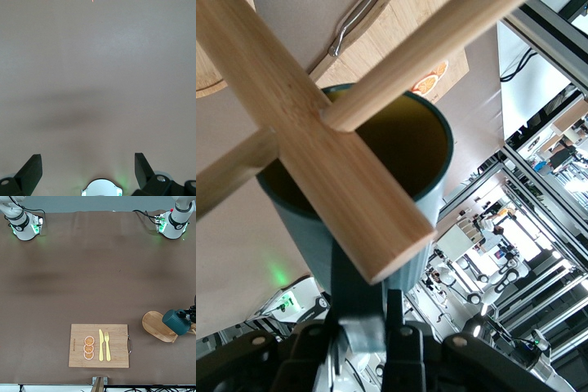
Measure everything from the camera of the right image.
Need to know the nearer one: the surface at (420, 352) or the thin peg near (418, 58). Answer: the thin peg near (418, 58)
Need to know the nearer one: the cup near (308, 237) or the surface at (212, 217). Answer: the cup near (308, 237)
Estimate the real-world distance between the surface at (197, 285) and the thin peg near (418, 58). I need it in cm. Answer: 77.4 cm
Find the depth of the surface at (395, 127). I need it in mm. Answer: 154 mm
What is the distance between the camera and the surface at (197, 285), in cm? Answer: 67.7 cm
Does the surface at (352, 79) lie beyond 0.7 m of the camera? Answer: no
